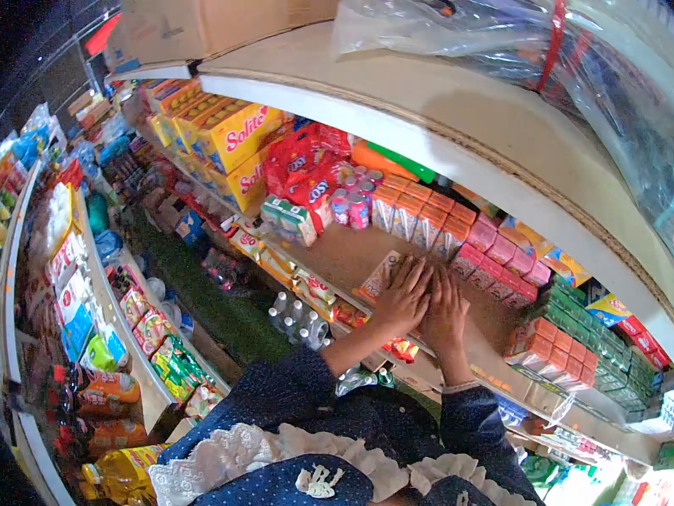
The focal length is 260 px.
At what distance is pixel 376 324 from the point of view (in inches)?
17.01

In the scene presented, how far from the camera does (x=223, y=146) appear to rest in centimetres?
49.0

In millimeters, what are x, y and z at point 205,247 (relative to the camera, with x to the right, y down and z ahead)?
(-832, -41, 1493)

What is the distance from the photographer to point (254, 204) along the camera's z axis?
0.640 m

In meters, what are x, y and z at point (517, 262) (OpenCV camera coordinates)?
(0.363, 0.016, 0.433)

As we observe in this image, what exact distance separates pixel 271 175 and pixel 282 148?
7.2 centimetres

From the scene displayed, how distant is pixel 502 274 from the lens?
0.451 m

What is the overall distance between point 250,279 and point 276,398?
2.582 feet

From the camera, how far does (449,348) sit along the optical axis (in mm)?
397

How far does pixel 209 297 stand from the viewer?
1.454 m

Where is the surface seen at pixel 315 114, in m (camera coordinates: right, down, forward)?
(-0.022, -0.123, 0.207)

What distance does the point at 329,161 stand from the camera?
578 mm

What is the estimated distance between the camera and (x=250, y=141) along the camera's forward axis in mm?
538

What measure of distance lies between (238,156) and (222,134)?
8.6 cm

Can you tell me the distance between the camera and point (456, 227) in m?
0.470

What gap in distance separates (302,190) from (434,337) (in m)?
0.396

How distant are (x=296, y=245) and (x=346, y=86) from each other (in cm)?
47.9
